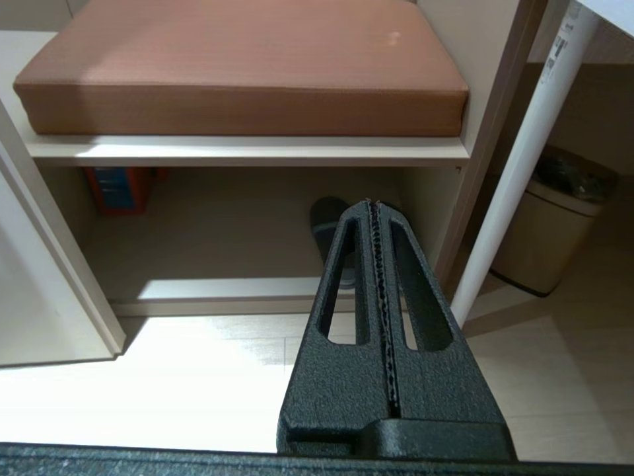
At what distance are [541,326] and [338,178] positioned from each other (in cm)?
62.2

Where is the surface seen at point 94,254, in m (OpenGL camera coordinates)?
(-0.509, -0.037, -0.982)

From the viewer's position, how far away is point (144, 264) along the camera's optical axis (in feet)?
3.17

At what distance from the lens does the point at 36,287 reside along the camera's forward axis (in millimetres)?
702

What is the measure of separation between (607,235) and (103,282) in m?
1.28

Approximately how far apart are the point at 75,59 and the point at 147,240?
0.45 metres

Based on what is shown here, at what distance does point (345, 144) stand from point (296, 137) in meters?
0.08

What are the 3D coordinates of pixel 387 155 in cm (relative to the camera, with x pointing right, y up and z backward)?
(11.1, 13.1, -67.3)

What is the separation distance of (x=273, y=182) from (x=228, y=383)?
542 mm

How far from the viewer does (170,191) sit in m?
1.13

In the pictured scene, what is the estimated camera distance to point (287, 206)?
1101 mm

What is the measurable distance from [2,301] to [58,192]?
27.3cm

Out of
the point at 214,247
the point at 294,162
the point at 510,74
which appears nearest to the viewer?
the point at 510,74

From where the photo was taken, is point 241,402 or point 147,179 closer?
point 241,402

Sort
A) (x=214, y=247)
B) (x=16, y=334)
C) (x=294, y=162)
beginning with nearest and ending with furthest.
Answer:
1. (x=294, y=162)
2. (x=16, y=334)
3. (x=214, y=247)

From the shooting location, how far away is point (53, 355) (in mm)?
838

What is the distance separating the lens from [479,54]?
63.0 cm

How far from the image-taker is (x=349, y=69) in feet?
2.22

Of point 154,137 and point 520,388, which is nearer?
point 154,137

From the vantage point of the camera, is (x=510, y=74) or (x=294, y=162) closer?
(x=510, y=74)

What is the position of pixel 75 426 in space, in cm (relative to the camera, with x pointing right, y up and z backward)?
(-43.9, -34.2, -77.9)

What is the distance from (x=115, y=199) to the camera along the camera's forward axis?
3.393 ft

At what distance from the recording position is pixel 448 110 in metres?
0.68
